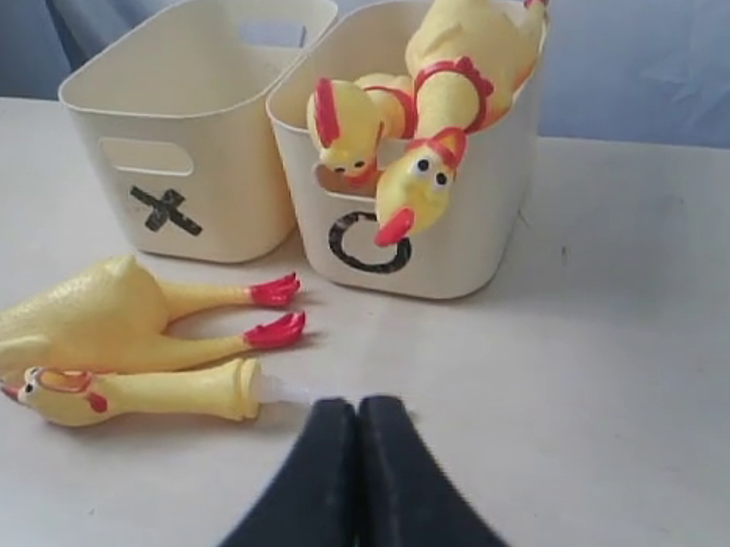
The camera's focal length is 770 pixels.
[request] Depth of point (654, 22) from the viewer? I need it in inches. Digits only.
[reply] 30.5
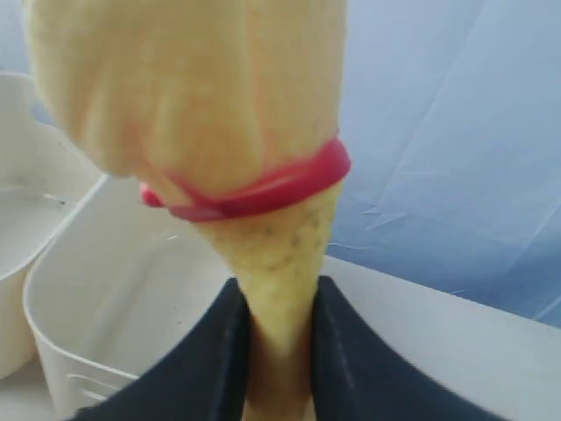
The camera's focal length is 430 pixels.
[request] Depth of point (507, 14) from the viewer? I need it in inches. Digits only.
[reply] 17.6
